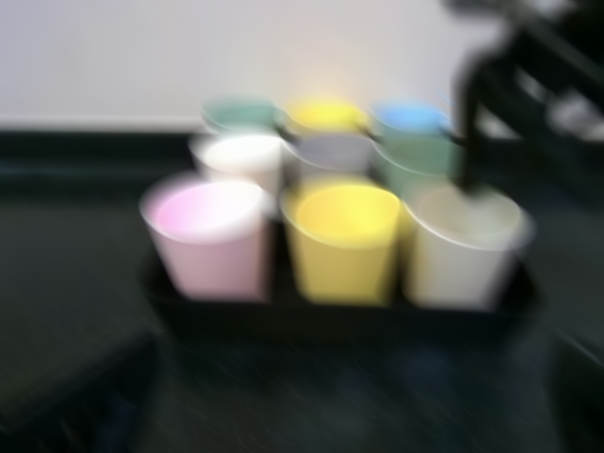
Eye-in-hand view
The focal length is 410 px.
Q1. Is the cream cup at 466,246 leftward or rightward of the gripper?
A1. right

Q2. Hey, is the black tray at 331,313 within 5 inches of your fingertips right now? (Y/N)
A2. N

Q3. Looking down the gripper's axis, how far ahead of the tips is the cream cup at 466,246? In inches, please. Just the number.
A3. 5.5

